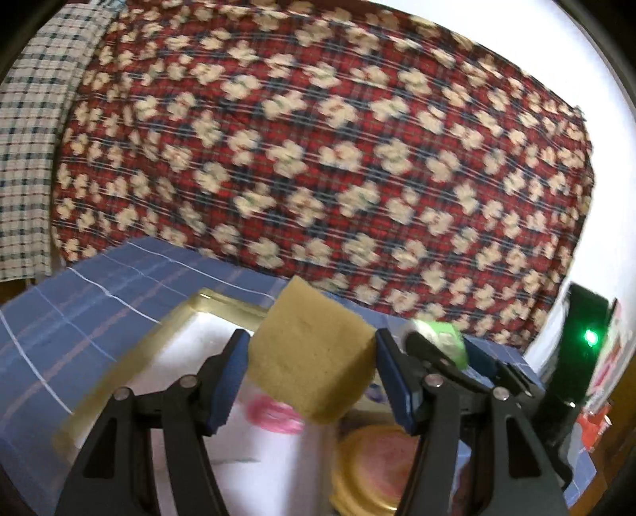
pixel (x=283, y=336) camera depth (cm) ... 11.0
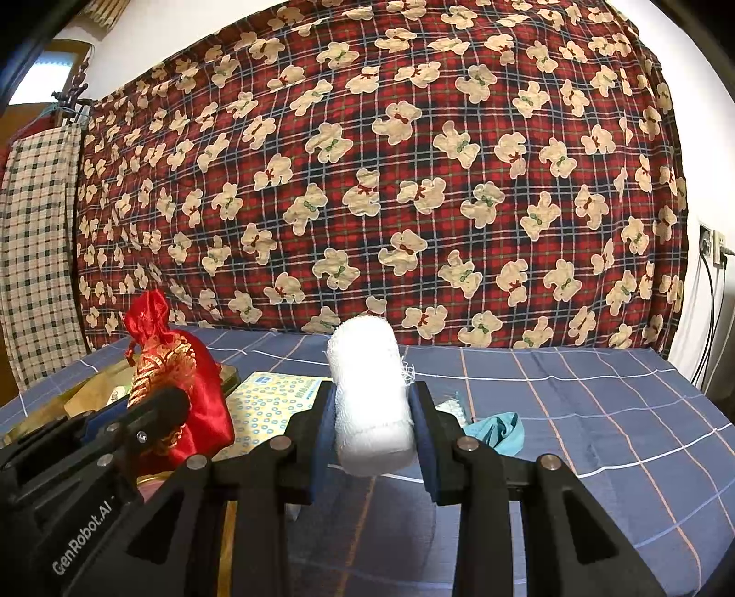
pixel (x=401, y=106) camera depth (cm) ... 33.6
